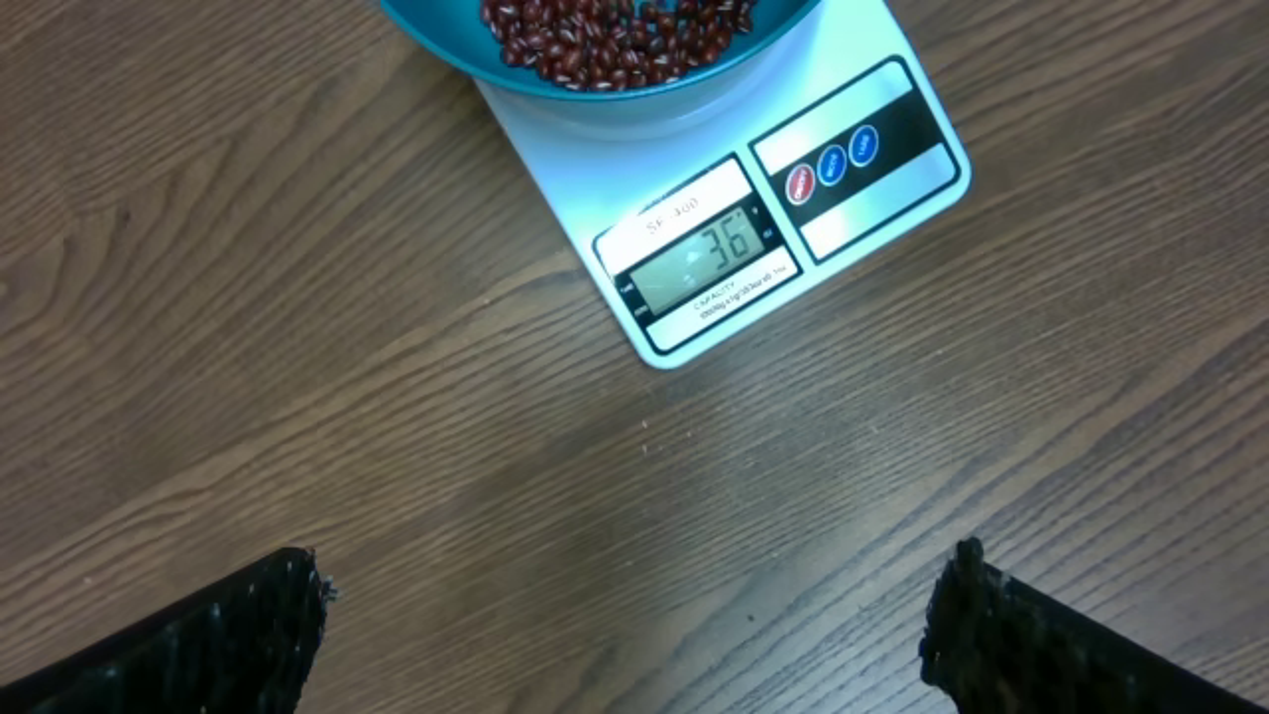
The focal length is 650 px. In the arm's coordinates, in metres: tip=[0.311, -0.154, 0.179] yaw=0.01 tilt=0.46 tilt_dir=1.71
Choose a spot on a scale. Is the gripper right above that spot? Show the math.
Scale: pixel (728, 185)
Where the gripper would land: (662, 435)
Error right in the picture ≈ 0.026 m
Error up in the picture ≈ 0.102 m
Picture right, in the arm's axes = (cos(yaw), sin(yaw)) = (cos(0.01), sin(0.01)) = (1.000, 0.010)
Picture up, in the arm's axes = (-sin(yaw), cos(yaw)) = (-0.010, 1.000)
Move = error right × picture right + error up × picture up = 0.026 × (1.000, 0.010) + 0.102 × (-0.010, 1.000) = (0.025, 0.102) m
Target = tip + move = (0.311, -0.154) + (0.025, 0.102) = (0.336, -0.052) m
Distance to move = √(0.025² + 0.102²) = 0.105 m
Lined up (within 0.02 m)? 0.105 ≥ 0.02, so no
